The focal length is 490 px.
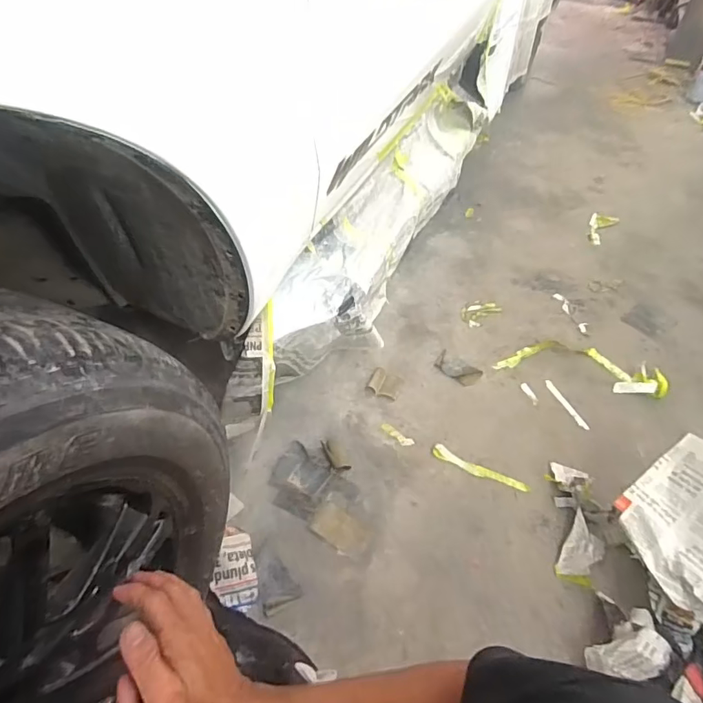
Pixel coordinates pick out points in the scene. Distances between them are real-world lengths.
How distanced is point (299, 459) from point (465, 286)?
2.351 ft

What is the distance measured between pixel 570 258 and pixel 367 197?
90.5 centimetres

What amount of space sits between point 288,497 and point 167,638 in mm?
599

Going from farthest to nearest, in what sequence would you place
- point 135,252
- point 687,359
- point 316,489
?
1. point 687,359
2. point 316,489
3. point 135,252

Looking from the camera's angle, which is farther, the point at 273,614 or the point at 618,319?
the point at 618,319

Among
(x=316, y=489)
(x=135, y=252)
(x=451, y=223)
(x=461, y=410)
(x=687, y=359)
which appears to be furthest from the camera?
(x=451, y=223)

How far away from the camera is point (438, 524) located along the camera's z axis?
966 mm

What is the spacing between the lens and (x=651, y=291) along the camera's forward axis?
5.603 ft

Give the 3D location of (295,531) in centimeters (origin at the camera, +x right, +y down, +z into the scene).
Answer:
(-10.6, 34.2, 93.7)

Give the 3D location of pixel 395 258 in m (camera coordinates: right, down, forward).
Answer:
(0.098, -0.207, 1.096)

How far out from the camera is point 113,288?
0.762m

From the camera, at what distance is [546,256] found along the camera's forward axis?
1.703 m

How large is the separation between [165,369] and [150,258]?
0.214 metres

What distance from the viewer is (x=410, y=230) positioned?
1173 mm

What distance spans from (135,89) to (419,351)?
871 mm

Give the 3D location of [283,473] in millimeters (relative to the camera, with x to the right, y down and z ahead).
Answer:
(-140, 254, 1024)

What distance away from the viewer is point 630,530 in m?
0.803

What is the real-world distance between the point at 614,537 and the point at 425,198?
85.1 centimetres

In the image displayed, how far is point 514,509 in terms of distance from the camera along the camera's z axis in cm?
100.5

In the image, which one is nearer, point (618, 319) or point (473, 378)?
point (473, 378)

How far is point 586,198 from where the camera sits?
1.992m

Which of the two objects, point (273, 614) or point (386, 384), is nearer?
point (273, 614)

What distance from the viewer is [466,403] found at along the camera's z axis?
1.191 m
